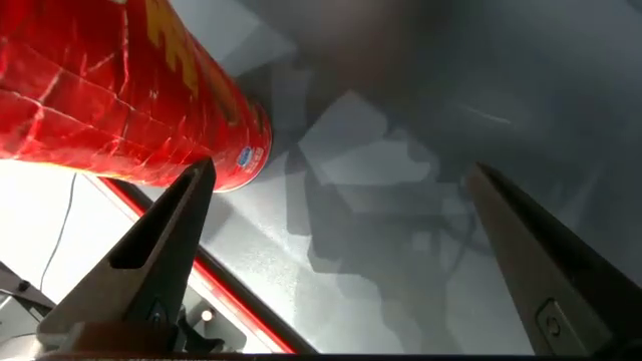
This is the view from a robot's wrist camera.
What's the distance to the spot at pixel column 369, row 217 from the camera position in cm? 21.8 centimetres
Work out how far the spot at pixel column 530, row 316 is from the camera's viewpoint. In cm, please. 8.5 centimetres
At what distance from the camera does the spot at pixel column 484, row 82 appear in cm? 22.6 centimetres
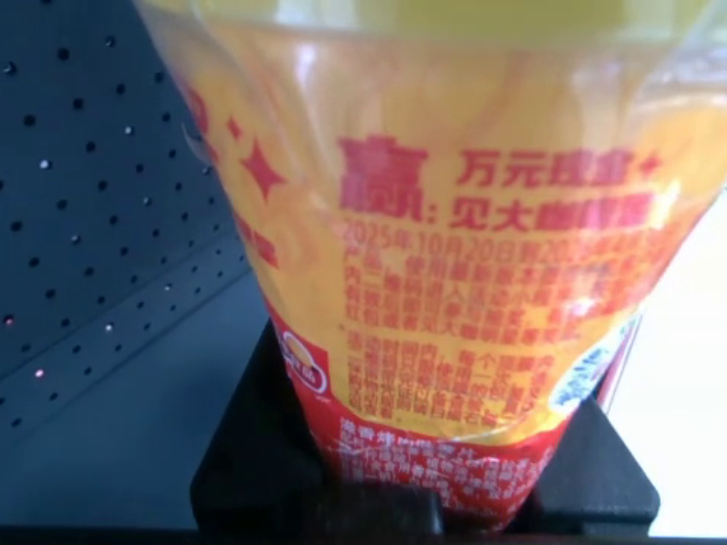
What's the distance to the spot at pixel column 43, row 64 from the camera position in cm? 22.1 centimetres
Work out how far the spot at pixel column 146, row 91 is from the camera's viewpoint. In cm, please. 27.2 centimetres
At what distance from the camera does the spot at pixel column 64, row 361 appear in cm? 30.8 centimetres
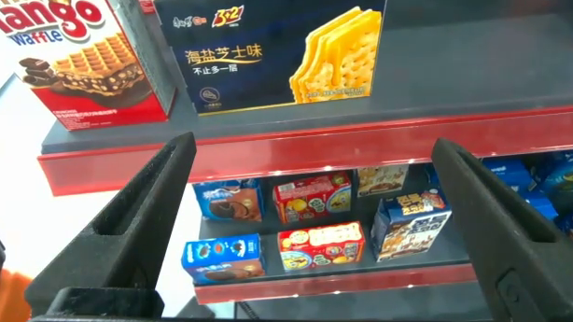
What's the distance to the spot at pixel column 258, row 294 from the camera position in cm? 55.3 centimetres
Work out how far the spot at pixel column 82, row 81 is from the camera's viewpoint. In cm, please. 22.9 centimetres
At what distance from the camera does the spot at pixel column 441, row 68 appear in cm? 28.3 centimetres
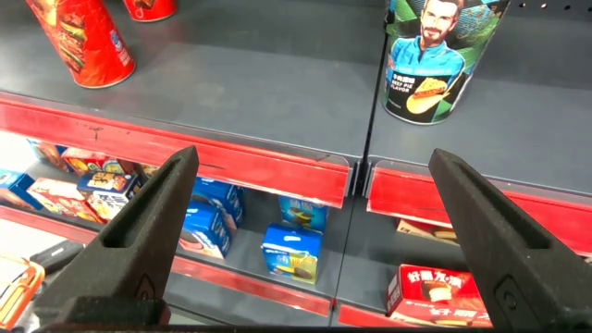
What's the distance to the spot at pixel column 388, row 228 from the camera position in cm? 67.0 centimetres
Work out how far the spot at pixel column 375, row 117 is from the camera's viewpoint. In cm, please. 29.0 centimetres
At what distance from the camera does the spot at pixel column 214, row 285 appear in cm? 66.4 centimetres
